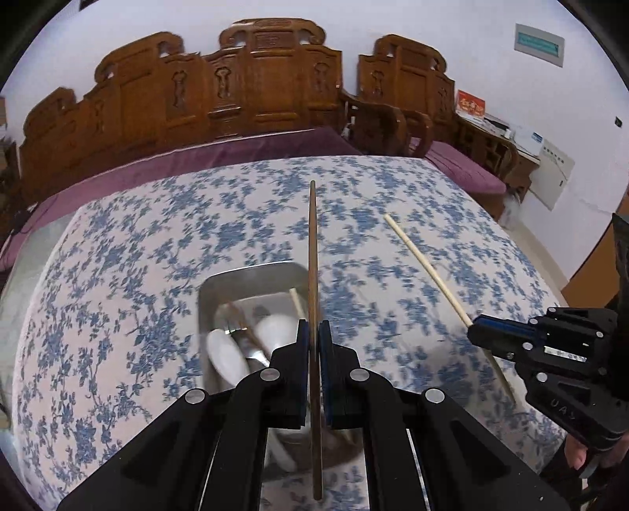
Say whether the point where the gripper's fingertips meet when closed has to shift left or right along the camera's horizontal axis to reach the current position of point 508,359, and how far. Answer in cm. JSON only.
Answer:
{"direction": "right", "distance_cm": 12.5}

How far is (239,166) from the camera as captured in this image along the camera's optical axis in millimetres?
533

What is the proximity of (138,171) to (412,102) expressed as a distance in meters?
1.477

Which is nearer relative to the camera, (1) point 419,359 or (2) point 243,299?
(1) point 419,359

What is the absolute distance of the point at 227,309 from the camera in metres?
0.273

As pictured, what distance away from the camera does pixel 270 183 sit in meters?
0.480

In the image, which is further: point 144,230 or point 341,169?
point 341,169

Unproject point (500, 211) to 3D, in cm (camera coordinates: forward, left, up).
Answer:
(102.9, -103.5, 31.4)

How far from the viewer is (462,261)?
1.192ft

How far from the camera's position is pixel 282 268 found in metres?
0.264

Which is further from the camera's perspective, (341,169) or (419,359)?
(341,169)

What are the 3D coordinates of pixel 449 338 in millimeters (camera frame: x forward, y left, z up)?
(268, -173, -91)

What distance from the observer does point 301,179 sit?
1.629 ft

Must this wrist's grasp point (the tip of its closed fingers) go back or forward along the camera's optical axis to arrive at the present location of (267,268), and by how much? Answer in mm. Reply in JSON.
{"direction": "forward", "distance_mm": 130}

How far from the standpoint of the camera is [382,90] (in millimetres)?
1033

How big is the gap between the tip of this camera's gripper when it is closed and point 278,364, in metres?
0.044

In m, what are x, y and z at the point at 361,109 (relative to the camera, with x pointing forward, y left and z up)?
(0.843, -0.197, 0.662)

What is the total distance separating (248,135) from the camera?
1.017 m

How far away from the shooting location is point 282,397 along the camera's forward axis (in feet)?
0.237

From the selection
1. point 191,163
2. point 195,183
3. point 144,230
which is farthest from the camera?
point 191,163

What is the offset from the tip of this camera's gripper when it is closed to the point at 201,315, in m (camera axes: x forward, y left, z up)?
(0.093, 0.114, -0.014)

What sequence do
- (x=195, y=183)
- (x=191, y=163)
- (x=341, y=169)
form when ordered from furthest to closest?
(x=191, y=163) > (x=341, y=169) > (x=195, y=183)

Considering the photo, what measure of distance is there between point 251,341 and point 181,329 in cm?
9.7

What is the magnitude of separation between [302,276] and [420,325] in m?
0.162

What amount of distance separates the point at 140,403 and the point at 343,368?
0.828ft

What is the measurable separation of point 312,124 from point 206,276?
1.056 m

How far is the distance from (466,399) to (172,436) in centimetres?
29.3
